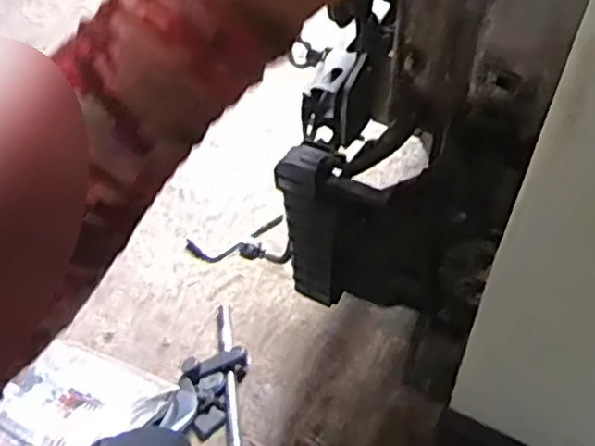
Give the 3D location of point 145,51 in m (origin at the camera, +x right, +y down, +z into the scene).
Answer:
(-0.052, -0.059, 0.231)

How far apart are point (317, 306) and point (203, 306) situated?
20.4cm

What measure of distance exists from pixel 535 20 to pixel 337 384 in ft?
2.715

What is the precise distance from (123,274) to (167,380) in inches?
9.41

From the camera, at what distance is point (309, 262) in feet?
1.895

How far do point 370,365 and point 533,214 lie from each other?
77.7 centimetres

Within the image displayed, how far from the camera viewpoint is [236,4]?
21.8 centimetres

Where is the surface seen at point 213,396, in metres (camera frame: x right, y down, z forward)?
(-0.134, 0.277, 1.061)

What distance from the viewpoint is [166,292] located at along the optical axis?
120.9 cm

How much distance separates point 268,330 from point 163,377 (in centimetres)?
19.0

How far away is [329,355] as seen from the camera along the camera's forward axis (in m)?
1.122

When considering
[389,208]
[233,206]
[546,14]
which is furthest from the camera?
[233,206]

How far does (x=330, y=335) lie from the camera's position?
1.144 meters

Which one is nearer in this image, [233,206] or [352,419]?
[352,419]

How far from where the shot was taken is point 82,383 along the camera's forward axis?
3.133 ft

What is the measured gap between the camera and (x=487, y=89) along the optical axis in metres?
0.398

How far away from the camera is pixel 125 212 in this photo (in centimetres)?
27.0

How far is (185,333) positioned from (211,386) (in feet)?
0.412

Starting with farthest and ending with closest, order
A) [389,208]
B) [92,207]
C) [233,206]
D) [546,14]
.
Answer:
[233,206]
[389,208]
[546,14]
[92,207]

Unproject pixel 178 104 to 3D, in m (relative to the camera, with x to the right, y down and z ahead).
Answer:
(-0.043, -0.042, 0.240)

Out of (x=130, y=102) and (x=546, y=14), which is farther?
(x=546, y=14)

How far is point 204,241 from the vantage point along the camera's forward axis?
127.5 cm

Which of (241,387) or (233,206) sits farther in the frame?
(233,206)
